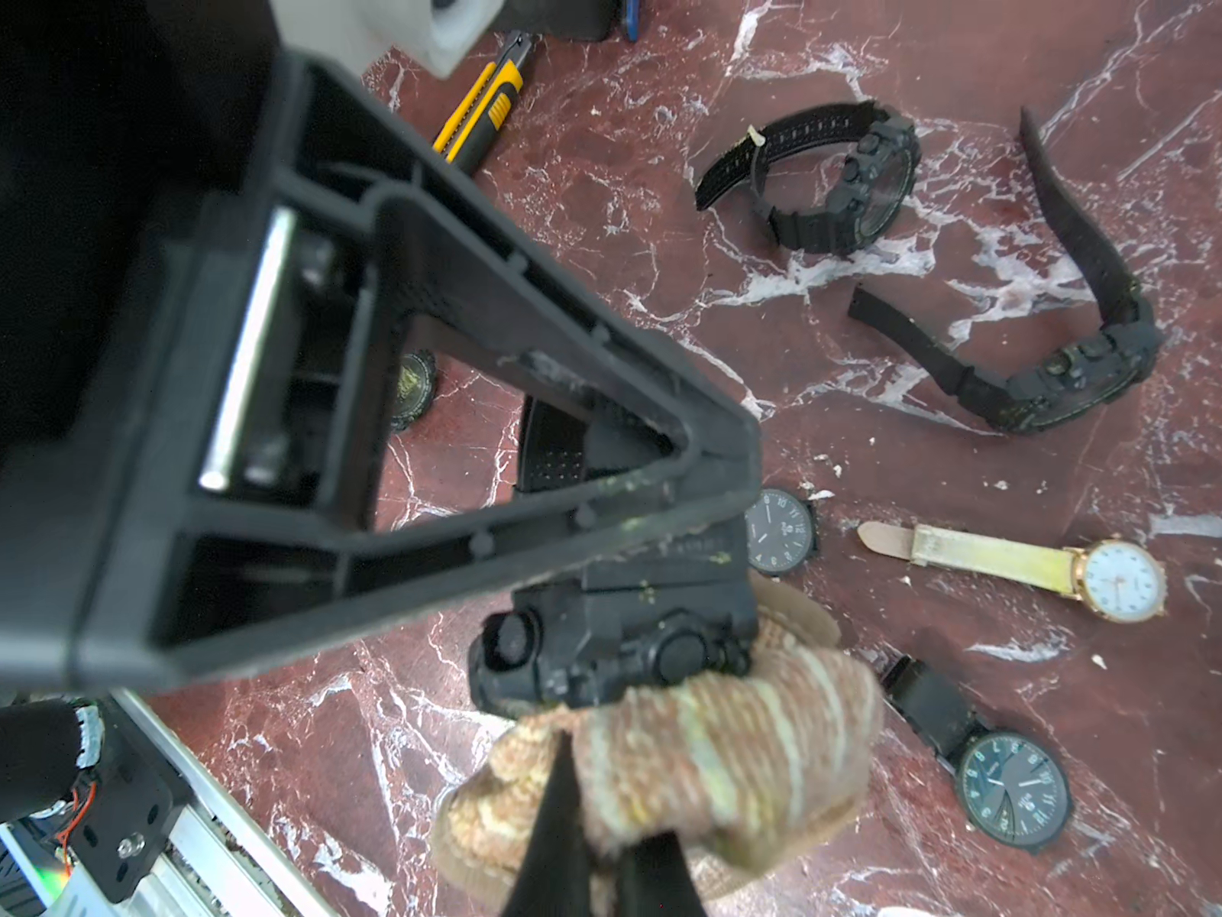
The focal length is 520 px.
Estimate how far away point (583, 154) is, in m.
0.341
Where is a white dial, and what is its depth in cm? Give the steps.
Location: (1123, 578)
Opposite edges: (1118, 621), (1126, 543)
Apparent span = √((1126 - 1118)² + (621 - 543)²) = 78 px
Real span ≈ 3.0 cm
Distance = focal length × real span / apparent span = 520 × 3.0 / 78 = 20.0 cm
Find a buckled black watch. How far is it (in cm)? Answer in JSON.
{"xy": [1087, 374], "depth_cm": 19.4}
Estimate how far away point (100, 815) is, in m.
0.328
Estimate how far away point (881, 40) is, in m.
0.299
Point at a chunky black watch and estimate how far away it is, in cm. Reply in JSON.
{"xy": [848, 224], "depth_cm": 24.9}
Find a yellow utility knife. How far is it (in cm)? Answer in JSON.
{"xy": [466, 138], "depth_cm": 34.9}
